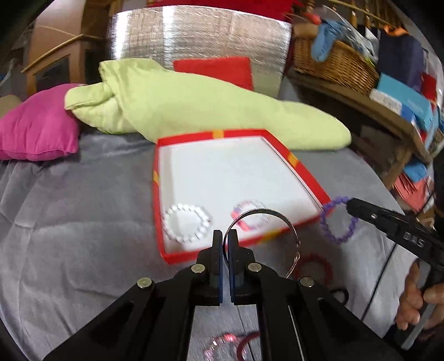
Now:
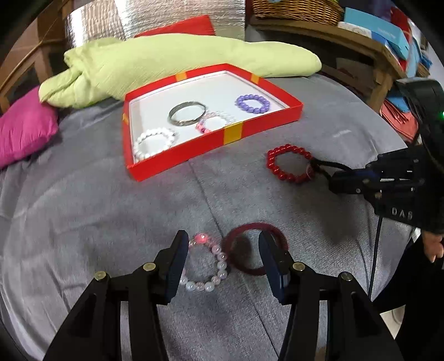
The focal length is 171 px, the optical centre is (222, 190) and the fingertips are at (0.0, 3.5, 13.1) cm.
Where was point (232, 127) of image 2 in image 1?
[270, 234]
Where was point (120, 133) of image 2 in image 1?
[148, 190]
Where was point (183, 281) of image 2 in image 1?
out of view
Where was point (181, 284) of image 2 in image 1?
out of view
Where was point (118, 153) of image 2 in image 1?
[146, 220]
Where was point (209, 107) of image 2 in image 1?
[245, 190]
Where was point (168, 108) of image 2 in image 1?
[201, 174]
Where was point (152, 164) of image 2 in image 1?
[187, 256]
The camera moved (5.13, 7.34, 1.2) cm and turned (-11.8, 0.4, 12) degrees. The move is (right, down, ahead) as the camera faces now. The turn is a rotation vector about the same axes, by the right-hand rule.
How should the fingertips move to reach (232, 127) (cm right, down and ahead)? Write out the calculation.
Match in image 1: (270, 234)
Lens distortion: too large to triangulate
Estimated depth ≈ 19.6 cm
Right of the camera ≈ 1.3 cm
Down from the camera ≈ -7.7 cm
From the fingertips = (right, down, depth) - fingertips = (1.3, -7.7, 19.6) - (0.0, 3.5, 13.1) = (1.3, -11.2, 6.5) cm
Would closing now pinch that exact spot? no
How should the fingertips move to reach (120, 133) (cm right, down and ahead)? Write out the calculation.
Match in image 1: (148, 190)
Lens distortion: too large to triangulate
Estimated depth ≈ 25.8 cm
Right of the camera ≈ -18.5 cm
Down from the camera ≈ -10.5 cm
From the fingertips = (right, down, depth) - fingertips = (-18.5, -10.5, 25.8) - (0.0, 3.5, 13.1) = (-18.5, -14.0, 12.7) cm
Would closing now pinch that exact spot? no
